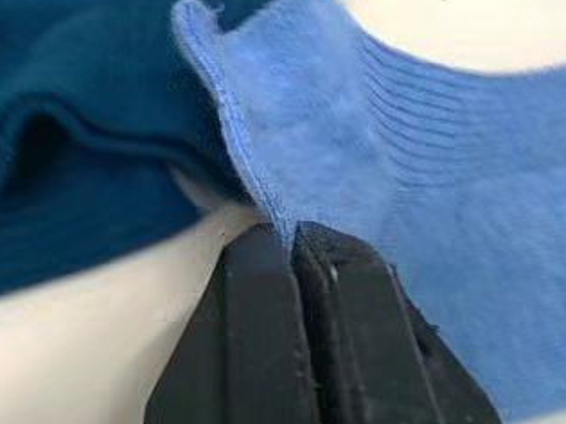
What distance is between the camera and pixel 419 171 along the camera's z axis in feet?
0.447

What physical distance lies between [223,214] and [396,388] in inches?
2.89

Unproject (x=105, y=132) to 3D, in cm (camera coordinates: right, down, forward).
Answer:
(-3.0, -1.3, 11.7)

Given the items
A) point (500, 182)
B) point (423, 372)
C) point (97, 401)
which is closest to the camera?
point (423, 372)

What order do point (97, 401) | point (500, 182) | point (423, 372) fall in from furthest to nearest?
point (500, 182), point (97, 401), point (423, 372)

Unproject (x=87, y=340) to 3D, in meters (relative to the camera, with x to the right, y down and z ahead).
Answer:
(-0.032, 0.021, 0.114)

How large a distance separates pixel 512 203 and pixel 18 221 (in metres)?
0.088

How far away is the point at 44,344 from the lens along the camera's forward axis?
0.112 metres

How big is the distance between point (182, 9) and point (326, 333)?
2.53 inches

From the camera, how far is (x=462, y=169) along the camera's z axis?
13.9 cm

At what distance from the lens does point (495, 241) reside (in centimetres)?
12.9

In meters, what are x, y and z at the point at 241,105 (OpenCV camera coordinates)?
(-0.007, -0.017, 0.112)

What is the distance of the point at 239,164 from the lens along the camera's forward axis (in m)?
0.103

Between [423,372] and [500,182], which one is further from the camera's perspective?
[500,182]

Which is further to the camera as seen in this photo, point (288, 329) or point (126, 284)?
point (126, 284)

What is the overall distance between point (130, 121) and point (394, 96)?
0.053m

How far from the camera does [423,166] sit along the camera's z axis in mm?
137

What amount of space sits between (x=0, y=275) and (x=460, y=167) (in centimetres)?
8.6

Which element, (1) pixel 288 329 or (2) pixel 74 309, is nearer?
(1) pixel 288 329

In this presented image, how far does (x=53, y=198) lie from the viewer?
0.120 meters

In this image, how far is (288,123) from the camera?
12.0cm

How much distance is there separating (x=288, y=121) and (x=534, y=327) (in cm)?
5.2

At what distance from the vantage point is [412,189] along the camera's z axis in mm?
133
